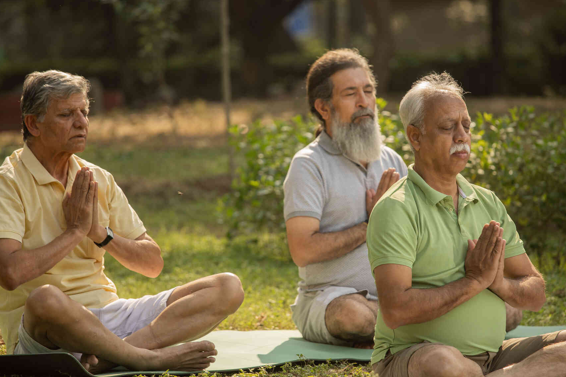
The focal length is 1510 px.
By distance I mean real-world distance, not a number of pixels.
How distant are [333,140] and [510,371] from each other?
3.01 meters

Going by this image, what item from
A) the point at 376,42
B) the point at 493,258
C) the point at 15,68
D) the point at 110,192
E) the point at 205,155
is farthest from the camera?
the point at 15,68

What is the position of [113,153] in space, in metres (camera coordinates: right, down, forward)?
(-2.98, -0.61, 26.48)

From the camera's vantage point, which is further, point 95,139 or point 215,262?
point 95,139

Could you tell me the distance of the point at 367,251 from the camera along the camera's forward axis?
889 cm

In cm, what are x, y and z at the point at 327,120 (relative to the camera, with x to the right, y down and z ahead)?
(28, -43, 938)

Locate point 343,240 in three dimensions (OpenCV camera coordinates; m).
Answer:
(0.35, 0.30, 8.60)

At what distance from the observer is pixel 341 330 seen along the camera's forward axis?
8.60m

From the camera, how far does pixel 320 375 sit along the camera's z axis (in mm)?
7787

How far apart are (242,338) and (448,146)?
3326 mm

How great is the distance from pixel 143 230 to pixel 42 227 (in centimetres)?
92

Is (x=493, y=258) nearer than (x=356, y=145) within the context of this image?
Yes

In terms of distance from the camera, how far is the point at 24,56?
226ft

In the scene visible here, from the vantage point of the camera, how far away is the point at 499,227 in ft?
19.8

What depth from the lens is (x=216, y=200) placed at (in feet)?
68.3

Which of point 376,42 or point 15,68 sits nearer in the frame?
point 376,42

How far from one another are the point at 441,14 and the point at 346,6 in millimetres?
8768

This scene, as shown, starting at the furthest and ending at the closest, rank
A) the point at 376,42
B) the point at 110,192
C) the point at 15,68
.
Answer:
1. the point at 15,68
2. the point at 376,42
3. the point at 110,192

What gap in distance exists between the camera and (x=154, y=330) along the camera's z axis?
25.8 feet

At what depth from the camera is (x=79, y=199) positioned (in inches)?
287

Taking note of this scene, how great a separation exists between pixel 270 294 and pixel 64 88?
476 centimetres

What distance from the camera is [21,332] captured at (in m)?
7.53

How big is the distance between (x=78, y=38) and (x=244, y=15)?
793 inches
